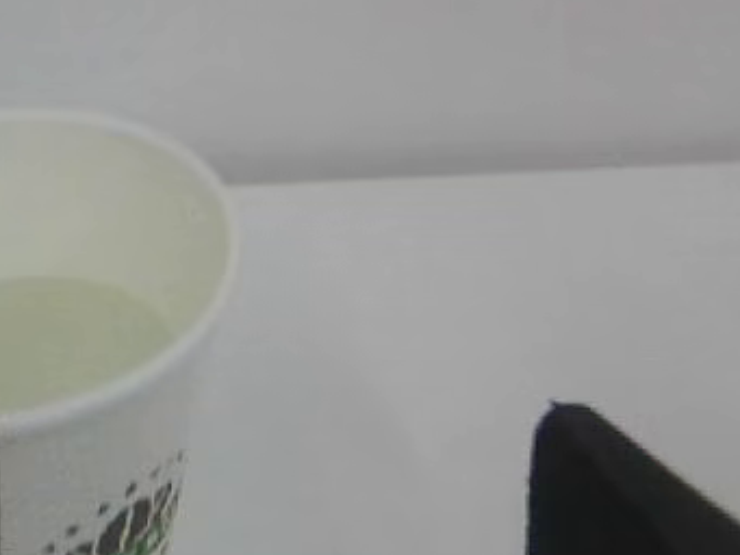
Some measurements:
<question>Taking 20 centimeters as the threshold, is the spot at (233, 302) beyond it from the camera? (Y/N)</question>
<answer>Y</answer>
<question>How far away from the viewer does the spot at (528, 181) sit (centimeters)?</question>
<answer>45.4 centimeters</answer>
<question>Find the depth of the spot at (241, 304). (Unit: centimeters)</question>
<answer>36.3 centimeters</answer>
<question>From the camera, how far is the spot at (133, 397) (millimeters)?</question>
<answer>160 millimeters</answer>
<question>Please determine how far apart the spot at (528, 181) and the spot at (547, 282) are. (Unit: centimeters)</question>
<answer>6.9 centimeters</answer>
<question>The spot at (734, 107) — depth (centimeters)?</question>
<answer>50.4 centimeters</answer>
